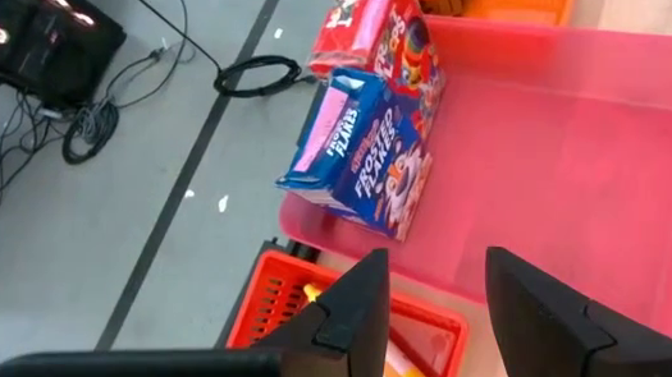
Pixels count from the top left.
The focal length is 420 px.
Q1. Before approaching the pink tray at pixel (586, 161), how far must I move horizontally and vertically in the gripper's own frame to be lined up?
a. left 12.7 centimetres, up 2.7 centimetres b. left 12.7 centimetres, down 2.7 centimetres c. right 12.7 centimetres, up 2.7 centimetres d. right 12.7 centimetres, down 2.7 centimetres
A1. d. right 12.7 centimetres, down 2.7 centimetres

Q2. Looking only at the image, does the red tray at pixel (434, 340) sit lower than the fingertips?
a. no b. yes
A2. b. yes

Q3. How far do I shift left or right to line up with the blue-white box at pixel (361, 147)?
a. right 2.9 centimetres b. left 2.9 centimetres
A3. b. left 2.9 centimetres

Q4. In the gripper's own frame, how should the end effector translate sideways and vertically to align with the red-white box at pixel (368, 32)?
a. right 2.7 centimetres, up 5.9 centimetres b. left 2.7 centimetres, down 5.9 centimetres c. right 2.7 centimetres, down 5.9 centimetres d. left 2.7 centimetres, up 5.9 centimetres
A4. d. left 2.7 centimetres, up 5.9 centimetres

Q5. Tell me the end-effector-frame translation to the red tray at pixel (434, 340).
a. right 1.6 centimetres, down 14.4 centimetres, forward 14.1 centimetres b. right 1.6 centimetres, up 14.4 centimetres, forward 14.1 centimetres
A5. a. right 1.6 centimetres, down 14.4 centimetres, forward 14.1 centimetres

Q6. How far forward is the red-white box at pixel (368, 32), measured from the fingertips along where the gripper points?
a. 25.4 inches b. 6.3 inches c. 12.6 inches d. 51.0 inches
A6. b. 6.3 inches

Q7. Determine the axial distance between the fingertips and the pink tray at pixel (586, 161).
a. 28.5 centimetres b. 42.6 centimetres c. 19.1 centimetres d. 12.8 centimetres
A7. c. 19.1 centimetres

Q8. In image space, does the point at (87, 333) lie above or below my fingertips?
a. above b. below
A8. b. below

